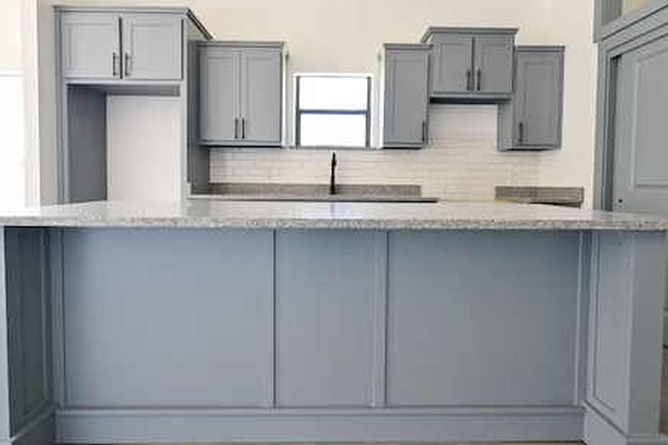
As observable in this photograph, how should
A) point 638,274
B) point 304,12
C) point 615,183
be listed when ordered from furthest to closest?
1. point 304,12
2. point 615,183
3. point 638,274

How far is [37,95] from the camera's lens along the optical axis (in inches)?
131

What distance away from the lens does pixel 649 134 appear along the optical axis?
3078 mm

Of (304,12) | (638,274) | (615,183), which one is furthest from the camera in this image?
(304,12)

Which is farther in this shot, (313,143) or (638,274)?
(313,143)

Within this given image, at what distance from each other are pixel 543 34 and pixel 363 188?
7.86 ft

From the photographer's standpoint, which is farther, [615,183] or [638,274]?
[615,183]

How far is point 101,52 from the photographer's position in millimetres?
3487

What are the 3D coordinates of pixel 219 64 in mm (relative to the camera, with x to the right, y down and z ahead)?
(-1038, -1430, 3854)

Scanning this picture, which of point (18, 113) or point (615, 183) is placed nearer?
point (615, 183)

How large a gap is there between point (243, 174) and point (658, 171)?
342 cm

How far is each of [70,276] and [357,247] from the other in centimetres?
118

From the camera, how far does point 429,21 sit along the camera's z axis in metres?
4.31

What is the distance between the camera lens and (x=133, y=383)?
1.85m

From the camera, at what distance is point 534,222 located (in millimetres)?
1464

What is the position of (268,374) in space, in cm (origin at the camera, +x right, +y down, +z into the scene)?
(-27, 62, 186)

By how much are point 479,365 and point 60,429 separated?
1.76 metres

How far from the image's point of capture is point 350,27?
14.0 feet

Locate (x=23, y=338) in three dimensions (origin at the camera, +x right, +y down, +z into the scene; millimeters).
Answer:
(-1165, 430, 1653)

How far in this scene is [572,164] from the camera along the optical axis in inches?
156

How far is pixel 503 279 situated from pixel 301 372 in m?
0.93

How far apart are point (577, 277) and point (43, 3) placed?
412 centimetres

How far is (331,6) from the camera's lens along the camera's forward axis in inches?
167
